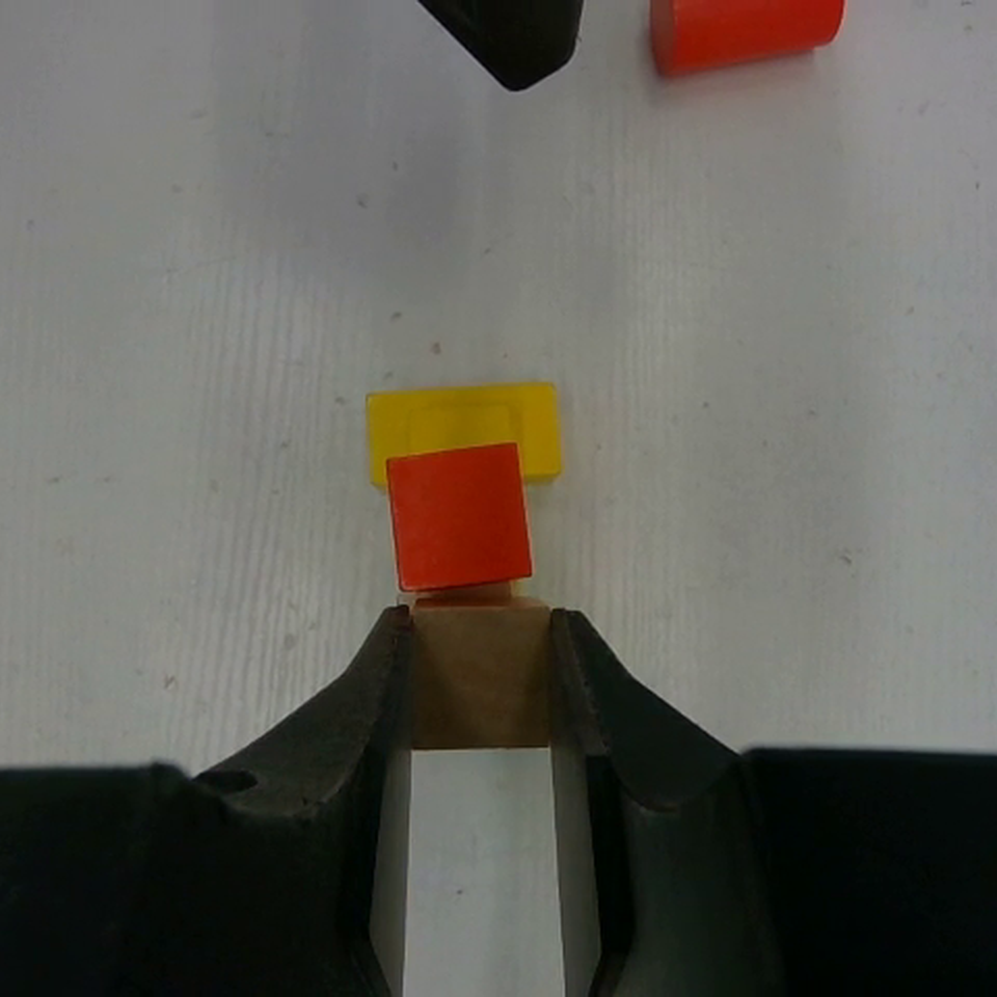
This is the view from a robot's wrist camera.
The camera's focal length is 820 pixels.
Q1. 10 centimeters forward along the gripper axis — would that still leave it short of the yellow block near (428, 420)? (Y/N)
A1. N

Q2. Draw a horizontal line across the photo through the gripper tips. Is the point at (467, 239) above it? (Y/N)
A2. Y

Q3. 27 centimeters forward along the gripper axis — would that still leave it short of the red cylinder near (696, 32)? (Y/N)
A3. N

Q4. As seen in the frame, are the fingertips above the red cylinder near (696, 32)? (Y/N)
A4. N

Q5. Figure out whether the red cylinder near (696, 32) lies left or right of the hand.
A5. Right

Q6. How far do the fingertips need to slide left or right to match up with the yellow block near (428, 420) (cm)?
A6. Left: 1.7 centimeters

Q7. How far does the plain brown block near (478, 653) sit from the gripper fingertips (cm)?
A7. 1.1 centimeters

